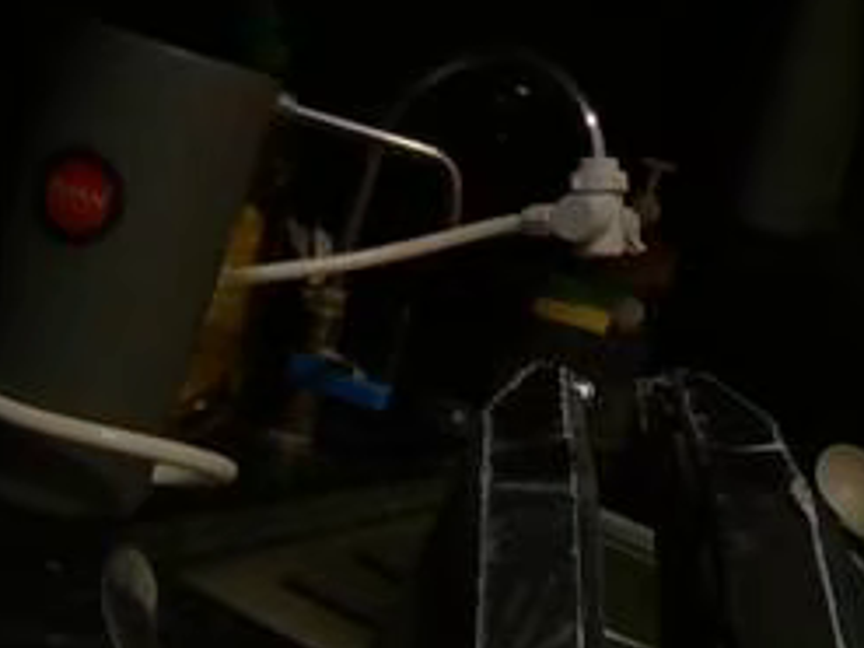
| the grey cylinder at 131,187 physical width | 107 mm. |
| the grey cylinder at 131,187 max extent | 181 mm. |
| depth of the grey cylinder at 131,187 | 678 mm. |
